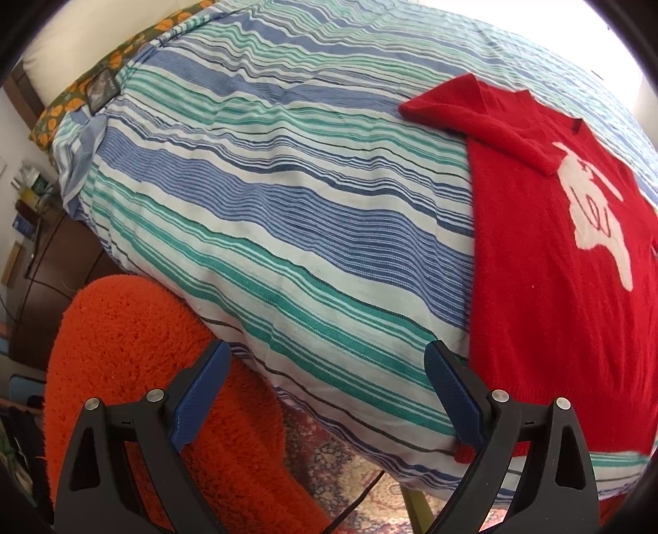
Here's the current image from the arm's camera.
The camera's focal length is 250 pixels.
Question: As seen in the photo, which lies farther from the camera: point (x=415, y=108) or point (x=413, y=291)? Return JSON.
Answer: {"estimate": "point (x=415, y=108)"}

Question: Estimate the true distance between point (x=415, y=108) and point (x=413, y=291). Use meters. Return JSON.
Answer: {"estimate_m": 0.209}

Question: What's the distance to point (x=475, y=286) from the camera position in meters? Return JSON.
Answer: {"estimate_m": 0.138}

